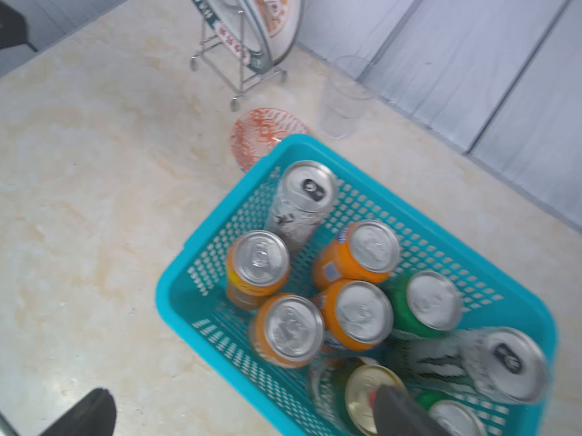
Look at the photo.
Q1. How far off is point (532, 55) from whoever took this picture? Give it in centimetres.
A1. 44.7

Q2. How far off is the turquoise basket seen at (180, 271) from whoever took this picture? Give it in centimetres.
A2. 25.1

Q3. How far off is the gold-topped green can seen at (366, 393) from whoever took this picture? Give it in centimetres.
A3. 24.2

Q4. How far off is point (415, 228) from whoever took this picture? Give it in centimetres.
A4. 35.5

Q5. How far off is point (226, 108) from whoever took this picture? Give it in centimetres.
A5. 47.1

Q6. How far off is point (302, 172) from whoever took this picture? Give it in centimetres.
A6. 28.4

